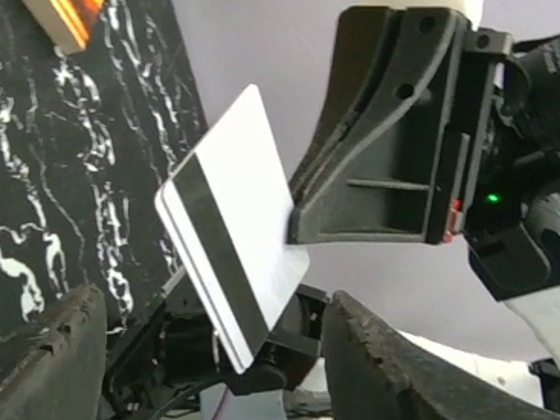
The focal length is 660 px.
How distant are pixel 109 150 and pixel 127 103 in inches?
2.50

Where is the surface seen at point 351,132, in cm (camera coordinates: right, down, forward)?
(2.8, -3.1, 26.7)

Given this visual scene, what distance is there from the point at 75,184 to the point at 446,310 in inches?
20.60

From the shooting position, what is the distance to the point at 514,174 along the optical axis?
1.256ft

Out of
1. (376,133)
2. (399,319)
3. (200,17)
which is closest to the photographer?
(376,133)

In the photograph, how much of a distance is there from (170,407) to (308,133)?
0.360 metres

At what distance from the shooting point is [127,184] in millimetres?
578

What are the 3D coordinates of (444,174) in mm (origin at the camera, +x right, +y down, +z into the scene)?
(71, -15, 294)

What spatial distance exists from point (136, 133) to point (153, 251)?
4.35 inches

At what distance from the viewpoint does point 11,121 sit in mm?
442

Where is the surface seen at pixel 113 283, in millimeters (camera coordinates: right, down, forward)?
(-138, 60, 535)

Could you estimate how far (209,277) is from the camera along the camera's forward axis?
204mm

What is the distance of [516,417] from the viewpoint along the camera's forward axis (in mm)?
76

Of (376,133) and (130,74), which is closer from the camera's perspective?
(376,133)

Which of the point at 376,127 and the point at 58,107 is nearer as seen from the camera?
the point at 376,127

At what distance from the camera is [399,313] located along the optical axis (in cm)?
86.6

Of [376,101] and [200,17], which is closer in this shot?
[376,101]

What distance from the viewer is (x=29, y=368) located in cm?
9.1

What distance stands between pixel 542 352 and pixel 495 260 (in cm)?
50.1

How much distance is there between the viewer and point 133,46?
625 millimetres

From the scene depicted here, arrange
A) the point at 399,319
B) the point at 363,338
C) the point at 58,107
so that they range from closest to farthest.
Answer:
the point at 363,338
the point at 58,107
the point at 399,319

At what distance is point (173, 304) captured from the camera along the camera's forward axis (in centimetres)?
60.5

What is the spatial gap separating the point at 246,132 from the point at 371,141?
0.072 meters
